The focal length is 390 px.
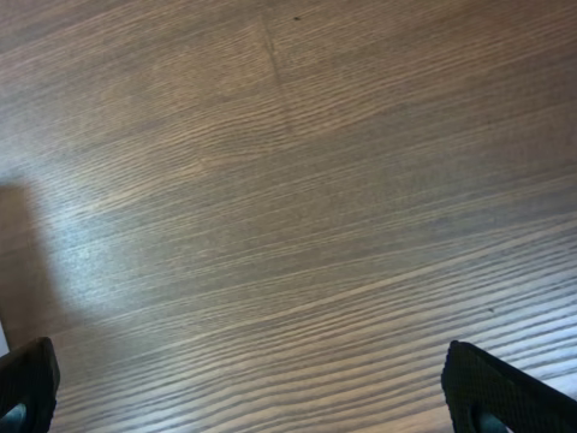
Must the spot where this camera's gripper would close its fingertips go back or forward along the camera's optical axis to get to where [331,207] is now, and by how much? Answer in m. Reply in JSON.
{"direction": "forward", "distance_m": 0.207}

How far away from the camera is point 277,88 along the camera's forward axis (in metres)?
0.298

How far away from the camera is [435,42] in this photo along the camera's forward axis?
296mm

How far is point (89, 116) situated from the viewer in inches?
11.82

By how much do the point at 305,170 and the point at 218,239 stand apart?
8.7 centimetres

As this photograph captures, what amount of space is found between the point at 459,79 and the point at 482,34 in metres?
0.036

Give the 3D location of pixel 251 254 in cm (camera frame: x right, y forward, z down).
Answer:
(-2.9, 30.3, 2.9)

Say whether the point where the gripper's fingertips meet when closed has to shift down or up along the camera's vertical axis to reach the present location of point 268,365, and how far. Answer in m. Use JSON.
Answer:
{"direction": "down", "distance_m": 0.082}

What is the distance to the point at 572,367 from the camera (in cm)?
30.4

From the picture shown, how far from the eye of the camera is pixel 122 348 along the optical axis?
307mm

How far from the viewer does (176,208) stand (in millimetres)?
302

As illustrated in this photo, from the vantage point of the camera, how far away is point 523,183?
0.981 feet

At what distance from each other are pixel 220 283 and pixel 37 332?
16.2cm

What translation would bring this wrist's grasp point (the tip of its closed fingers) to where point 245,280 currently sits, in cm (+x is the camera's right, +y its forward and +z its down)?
(-2.5, 20.9, 1.6)

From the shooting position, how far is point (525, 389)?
0.073 metres

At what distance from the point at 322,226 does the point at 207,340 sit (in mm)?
129

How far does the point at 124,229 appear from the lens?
303mm

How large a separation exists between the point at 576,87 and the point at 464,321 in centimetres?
18.7

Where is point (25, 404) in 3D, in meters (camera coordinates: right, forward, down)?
(-0.056, 0.078, 0.040)

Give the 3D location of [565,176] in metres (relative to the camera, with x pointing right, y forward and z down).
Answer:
(0.199, 0.299, -0.029)

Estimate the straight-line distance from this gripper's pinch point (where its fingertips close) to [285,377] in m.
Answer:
0.231

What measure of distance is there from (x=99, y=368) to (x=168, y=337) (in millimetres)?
66
